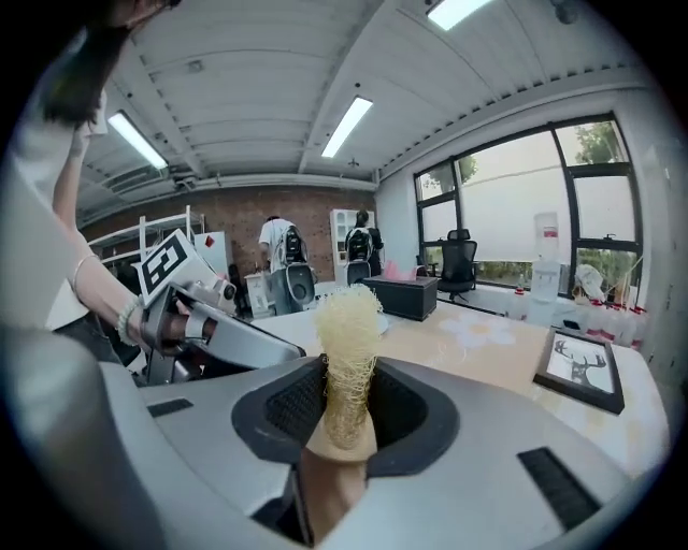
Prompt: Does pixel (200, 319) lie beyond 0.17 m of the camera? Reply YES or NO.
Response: NO.

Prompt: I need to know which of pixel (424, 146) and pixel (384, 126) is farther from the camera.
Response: Pixel (424, 146).

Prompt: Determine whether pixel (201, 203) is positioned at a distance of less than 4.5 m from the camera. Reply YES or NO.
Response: YES.

